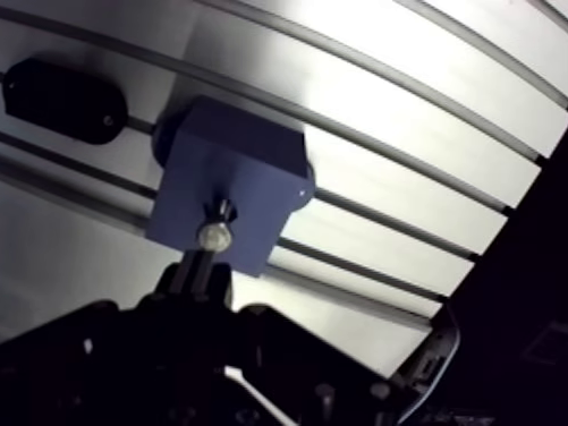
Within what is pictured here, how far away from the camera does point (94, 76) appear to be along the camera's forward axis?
0.273 m

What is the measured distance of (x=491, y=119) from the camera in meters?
0.283

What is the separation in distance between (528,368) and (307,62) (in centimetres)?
211.8

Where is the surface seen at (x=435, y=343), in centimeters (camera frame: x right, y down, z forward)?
(14.6, 12.4, 38.5)

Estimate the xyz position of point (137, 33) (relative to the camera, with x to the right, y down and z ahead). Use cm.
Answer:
(-9.6, -11.9, 25.8)

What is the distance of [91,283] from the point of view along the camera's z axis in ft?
1.153

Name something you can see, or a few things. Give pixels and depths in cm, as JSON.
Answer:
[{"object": "bolt", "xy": [215, 235], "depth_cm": 21.2}]

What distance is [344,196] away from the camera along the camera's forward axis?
31.7cm

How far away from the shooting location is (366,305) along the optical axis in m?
0.366

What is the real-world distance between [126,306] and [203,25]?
0.806ft

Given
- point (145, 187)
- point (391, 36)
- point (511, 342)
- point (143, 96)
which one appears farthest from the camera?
point (511, 342)

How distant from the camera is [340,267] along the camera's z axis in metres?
0.352

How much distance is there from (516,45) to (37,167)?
1.222 ft

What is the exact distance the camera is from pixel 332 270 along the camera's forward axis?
352 mm

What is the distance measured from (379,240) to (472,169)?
0.302ft

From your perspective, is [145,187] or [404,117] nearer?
[404,117]

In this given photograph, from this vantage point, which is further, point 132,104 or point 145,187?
point 145,187

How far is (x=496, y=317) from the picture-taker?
1.627 metres
